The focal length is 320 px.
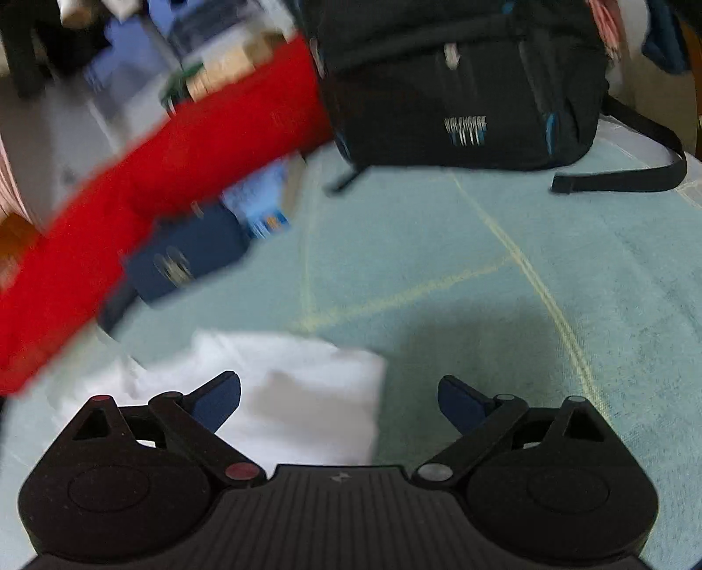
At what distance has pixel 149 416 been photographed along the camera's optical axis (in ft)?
0.249

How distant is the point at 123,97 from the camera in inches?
67.23

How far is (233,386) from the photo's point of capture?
120 mm

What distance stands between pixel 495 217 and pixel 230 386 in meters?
0.217

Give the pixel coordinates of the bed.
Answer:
(483, 325)

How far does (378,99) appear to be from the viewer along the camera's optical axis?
296 millimetres

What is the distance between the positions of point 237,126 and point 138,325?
332 mm

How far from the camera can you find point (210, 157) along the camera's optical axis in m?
0.446

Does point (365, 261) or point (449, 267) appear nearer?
point (449, 267)

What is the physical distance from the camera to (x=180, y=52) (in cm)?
156.9

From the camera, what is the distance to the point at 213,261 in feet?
1.179

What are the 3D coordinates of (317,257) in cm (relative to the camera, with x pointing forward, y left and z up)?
(29.4, 2.0, 4.0)

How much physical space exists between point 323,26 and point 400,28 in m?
0.104

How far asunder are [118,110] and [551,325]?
2.843 metres

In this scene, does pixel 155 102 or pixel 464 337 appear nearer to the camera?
pixel 464 337

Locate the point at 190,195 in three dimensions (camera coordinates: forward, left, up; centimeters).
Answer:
(47.2, 24.2, 17.2)

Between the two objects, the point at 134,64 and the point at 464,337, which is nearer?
the point at 464,337

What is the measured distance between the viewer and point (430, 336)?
0.606ft
